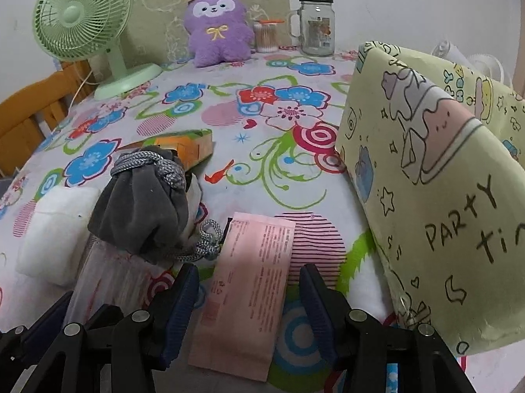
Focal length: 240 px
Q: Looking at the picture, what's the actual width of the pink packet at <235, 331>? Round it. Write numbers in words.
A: Four centimetres
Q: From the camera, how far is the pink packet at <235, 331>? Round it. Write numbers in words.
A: Eleven centimetres
